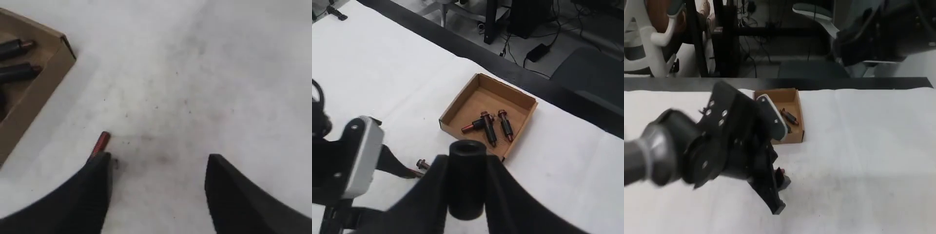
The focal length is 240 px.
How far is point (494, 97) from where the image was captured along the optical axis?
0.561m

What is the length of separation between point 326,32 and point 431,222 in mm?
761

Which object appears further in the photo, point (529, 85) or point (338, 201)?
point (529, 85)

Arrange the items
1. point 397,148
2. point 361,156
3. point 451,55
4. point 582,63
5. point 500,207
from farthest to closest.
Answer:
point 582,63 → point 451,55 → point 397,148 → point 361,156 → point 500,207

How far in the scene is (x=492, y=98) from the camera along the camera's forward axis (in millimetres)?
559

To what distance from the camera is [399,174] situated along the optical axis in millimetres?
328

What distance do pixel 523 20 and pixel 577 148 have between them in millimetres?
1316

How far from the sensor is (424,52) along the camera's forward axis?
64.3 centimetres

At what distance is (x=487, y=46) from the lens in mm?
1664

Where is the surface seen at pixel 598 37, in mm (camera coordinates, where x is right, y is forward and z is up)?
(924, 1719, 492)

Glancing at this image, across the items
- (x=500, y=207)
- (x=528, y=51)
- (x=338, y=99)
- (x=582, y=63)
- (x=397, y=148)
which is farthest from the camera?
(x=528, y=51)

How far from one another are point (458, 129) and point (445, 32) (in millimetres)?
319

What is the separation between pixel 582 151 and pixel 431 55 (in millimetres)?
427

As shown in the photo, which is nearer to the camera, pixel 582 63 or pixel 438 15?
pixel 582 63

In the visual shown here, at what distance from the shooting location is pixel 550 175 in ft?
1.521

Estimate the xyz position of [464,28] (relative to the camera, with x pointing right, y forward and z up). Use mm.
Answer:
(-31, 1759, 571)

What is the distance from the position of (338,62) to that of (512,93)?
441mm

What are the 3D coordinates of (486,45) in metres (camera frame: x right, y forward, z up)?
(0.126, 1.666, 0.424)

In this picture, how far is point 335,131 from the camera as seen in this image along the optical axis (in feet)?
1.657

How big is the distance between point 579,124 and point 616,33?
157.1 cm

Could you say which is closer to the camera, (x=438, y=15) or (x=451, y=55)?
(x=451, y=55)

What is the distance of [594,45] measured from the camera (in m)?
1.676

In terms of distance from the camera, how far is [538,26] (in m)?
1.777
